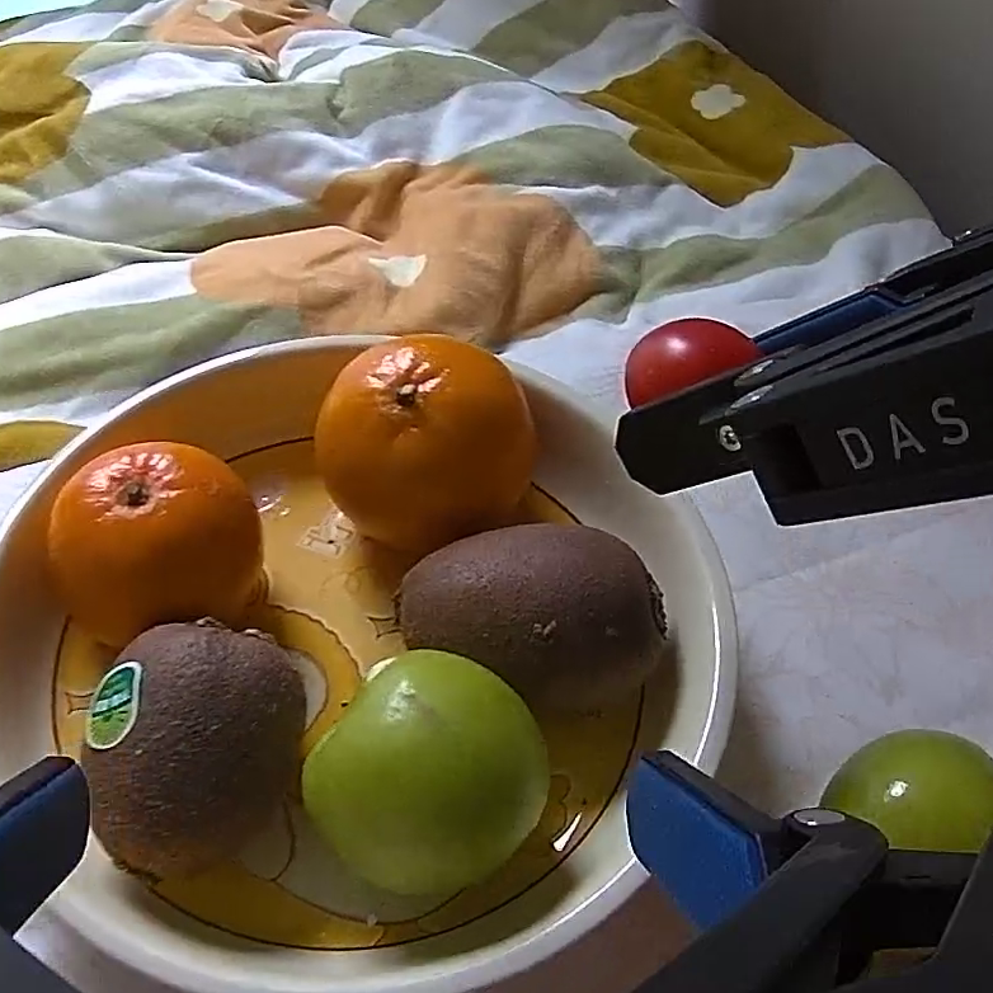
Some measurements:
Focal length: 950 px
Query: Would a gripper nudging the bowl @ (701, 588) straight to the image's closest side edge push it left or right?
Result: right
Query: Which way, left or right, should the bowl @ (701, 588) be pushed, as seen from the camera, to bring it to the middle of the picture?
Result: left
